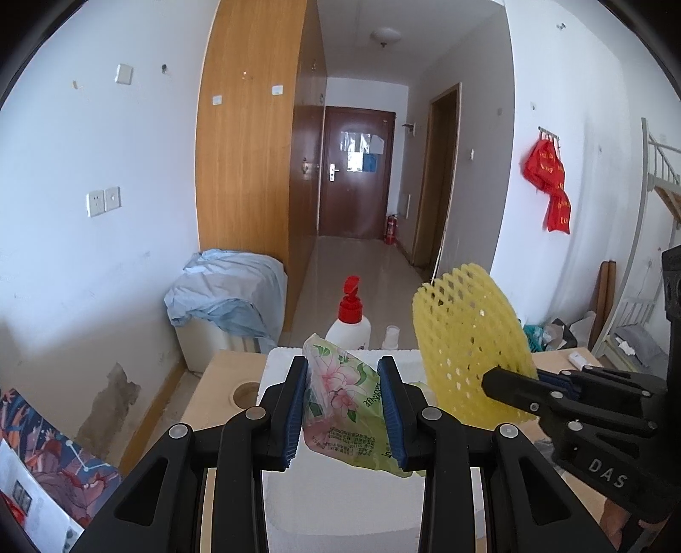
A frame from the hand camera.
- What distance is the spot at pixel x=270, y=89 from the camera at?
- about 1055 millimetres
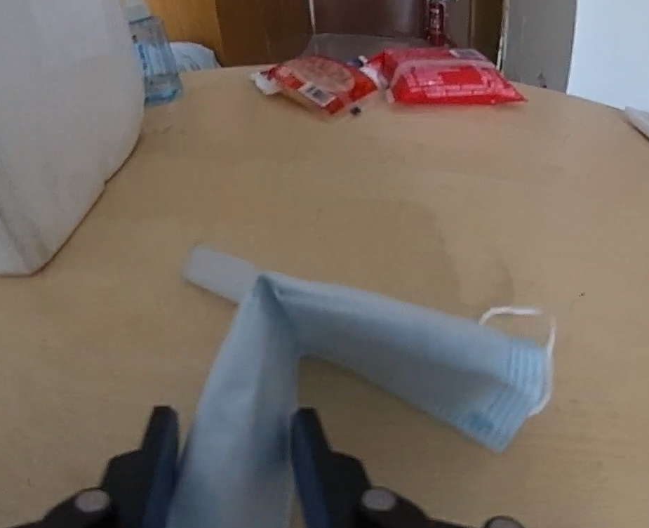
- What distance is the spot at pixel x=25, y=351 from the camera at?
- about 156 millimetres
